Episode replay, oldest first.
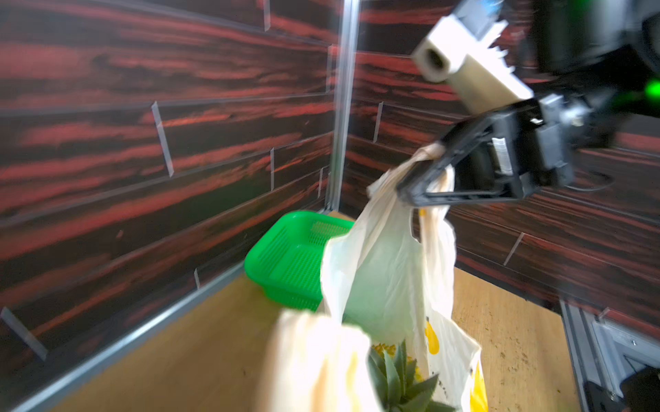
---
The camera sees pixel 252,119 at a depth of 496 millimetres.
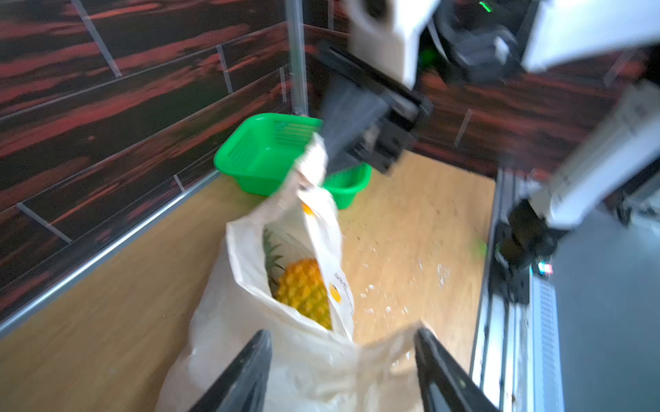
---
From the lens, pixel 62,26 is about 338 millimetres away.
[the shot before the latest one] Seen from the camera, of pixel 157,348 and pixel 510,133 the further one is pixel 157,348.
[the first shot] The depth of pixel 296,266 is 603 millimetres.
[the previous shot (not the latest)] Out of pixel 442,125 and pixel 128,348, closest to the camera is pixel 128,348.
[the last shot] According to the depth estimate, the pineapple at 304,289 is 335 millimetres from the camera.
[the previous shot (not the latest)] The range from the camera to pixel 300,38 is 531 millimetres.
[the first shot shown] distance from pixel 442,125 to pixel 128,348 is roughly 801 millimetres
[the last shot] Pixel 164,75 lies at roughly 477 millimetres from the camera.
